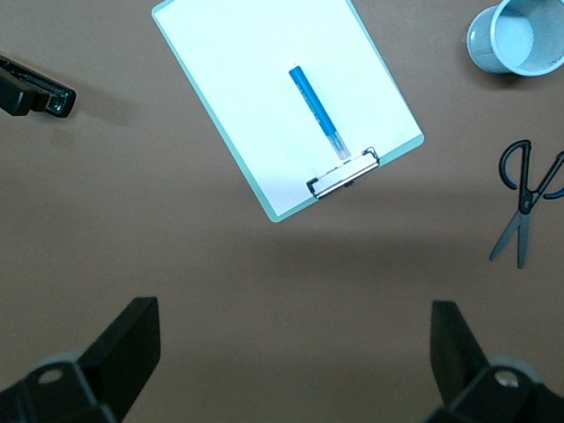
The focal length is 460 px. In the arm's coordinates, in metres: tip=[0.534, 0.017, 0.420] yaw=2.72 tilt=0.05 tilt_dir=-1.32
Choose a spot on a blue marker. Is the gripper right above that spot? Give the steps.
Blue marker: at (296, 73)
Going straight down, the gripper lands at: (329, 167)
Offset right in the picture: about -0.038 m
Offset up in the picture: about 0.117 m
Picture right, in the arm's axes = (cos(yaw), sin(yaw)) = (cos(2.72), sin(2.72)) = (-0.912, 0.409)
Picture up, in the arm's axes = (-sin(yaw), cos(yaw)) = (-0.409, -0.912)
Move = offset right * picture right + offset up * picture up = -0.038 * (-0.912, 0.409) + 0.117 * (-0.409, -0.912) = (-0.013, -0.122) m
Goal = tip + move = (0.534, 0.017) + (-0.013, -0.122) = (0.521, -0.105) m
Distance to move = sqrt((-0.013)^2 + (-0.122)^2) = 0.123 m
Lined up (within 0.02 m)? 0.123 >= 0.02, so no
